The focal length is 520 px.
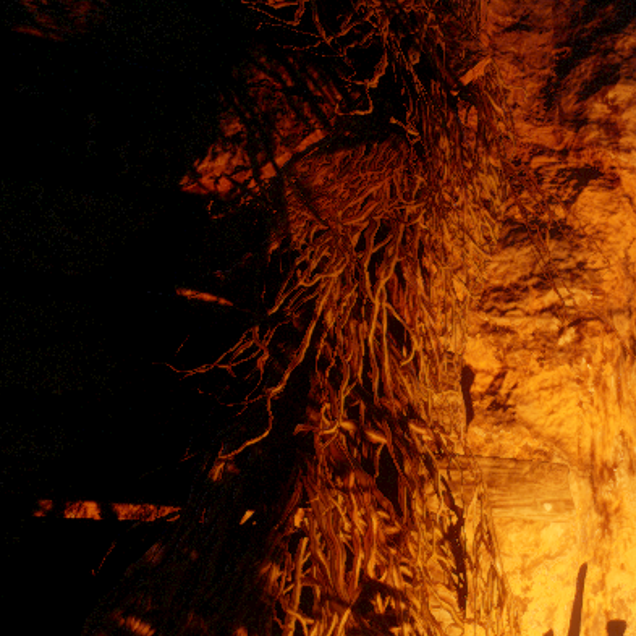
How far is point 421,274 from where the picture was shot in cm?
130

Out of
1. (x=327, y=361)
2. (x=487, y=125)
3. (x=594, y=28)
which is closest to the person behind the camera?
(x=327, y=361)

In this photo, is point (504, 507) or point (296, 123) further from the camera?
point (296, 123)

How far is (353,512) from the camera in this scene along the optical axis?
98 cm

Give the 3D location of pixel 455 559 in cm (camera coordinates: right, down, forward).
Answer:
(29, 48, 107)

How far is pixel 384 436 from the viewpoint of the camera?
1.03m

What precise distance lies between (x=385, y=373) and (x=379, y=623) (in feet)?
1.43

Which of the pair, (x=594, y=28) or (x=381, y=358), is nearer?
(x=381, y=358)

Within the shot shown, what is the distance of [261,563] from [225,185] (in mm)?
1311

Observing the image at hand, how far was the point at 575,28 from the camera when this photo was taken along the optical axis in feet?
6.41

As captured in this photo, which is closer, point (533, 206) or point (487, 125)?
point (487, 125)

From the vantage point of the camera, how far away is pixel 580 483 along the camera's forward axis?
1.80 m

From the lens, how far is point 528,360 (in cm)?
181

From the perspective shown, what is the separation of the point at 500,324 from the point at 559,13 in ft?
4.57

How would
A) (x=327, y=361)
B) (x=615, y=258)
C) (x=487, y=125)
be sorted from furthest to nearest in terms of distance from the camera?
(x=615, y=258)
(x=487, y=125)
(x=327, y=361)

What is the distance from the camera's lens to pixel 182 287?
5.88 ft

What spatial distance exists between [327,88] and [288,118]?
0.19 meters

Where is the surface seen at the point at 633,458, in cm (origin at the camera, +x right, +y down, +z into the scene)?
(126, 56, 198)

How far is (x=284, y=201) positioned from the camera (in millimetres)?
1197

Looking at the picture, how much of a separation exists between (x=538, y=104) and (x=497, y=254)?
697 mm

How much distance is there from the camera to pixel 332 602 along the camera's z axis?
3.02ft

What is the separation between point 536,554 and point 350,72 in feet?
5.96

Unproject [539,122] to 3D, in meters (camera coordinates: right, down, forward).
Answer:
(0.92, -0.81, 1.97)
